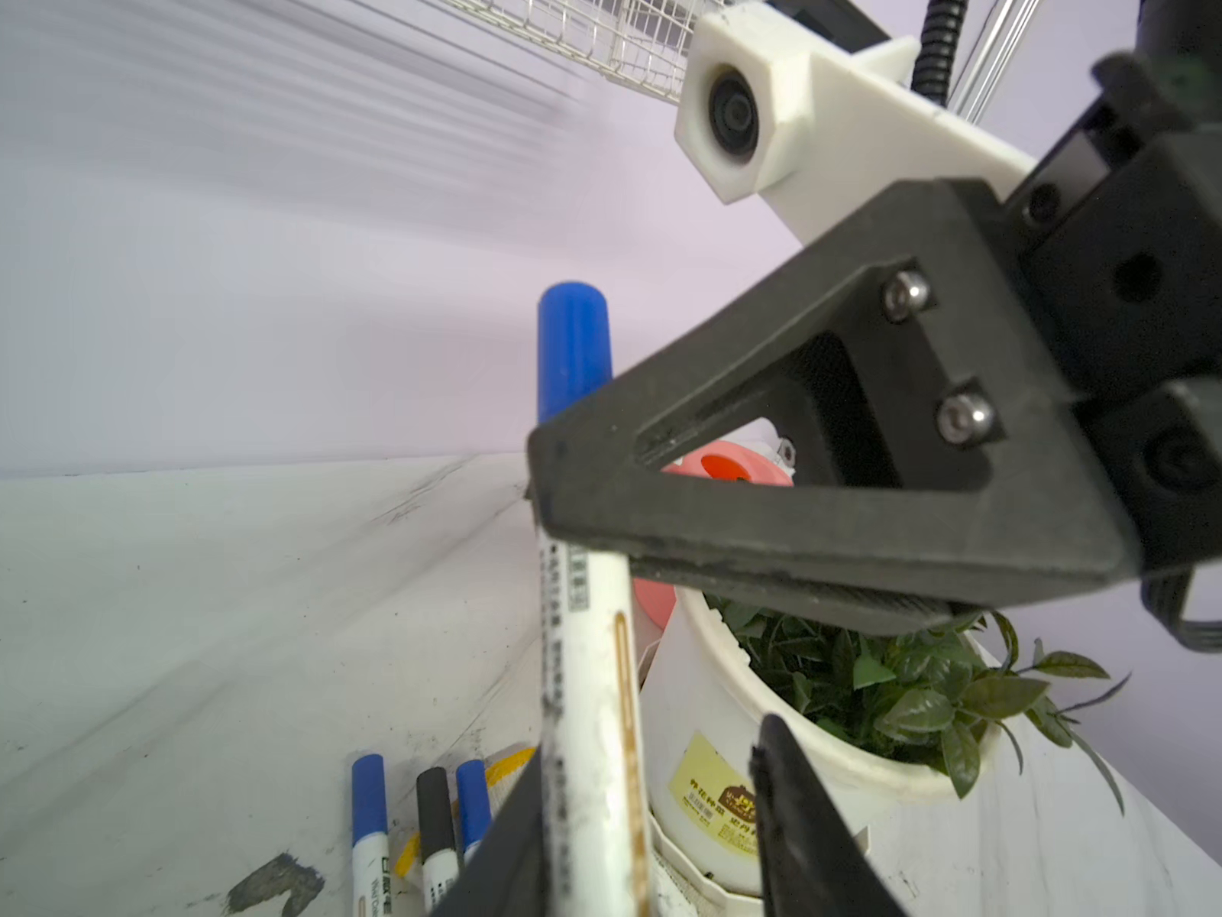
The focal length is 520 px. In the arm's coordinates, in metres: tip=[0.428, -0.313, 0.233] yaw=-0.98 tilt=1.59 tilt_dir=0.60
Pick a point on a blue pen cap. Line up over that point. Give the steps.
Blue pen cap: pixel (471, 785)
Where the gripper would land: (670, 750)
Error right in the image: about -0.040 m
Error up in the image: about 0.097 m (measured parallel to the ground, though from here the point appears below the landing spot)
Image right, in the arm's axes = (cos(yaw), sin(yaw)) = (cos(-0.98), sin(-0.98)) = (0.557, -0.830)
Image up, in the arm's axes = (-sin(yaw), cos(yaw)) = (0.830, 0.557)
Move = error right * image right + error up * image up = -0.040 * (0.557, -0.830) + 0.097 * (0.830, 0.557) = (0.058, 0.087) m
New position = tip + move = (0.428, -0.313) + (0.058, 0.087) = (0.486, -0.226) m
Distance to move = sqrt(0.058^2 + 0.087^2) = 0.105 m
Already lined up (within 0.02 m)? 0.105 >= 0.02, so no
